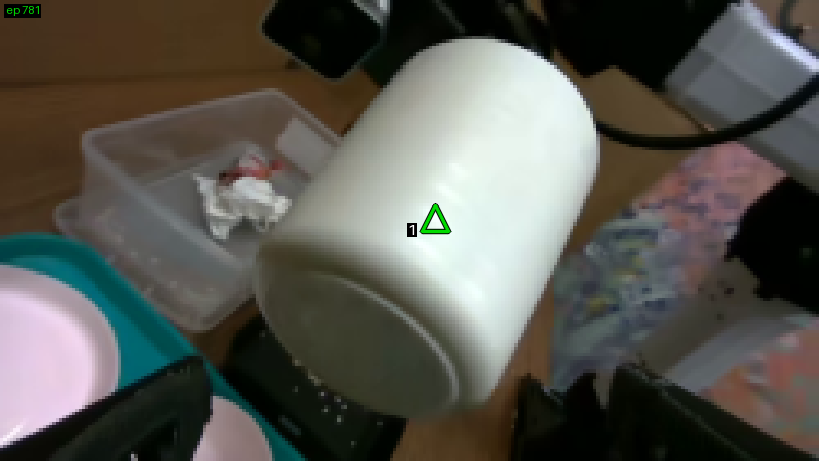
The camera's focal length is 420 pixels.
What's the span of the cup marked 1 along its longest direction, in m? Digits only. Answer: 0.11
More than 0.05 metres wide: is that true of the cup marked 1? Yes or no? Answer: Yes
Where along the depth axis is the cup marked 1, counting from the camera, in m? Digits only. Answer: 0.08
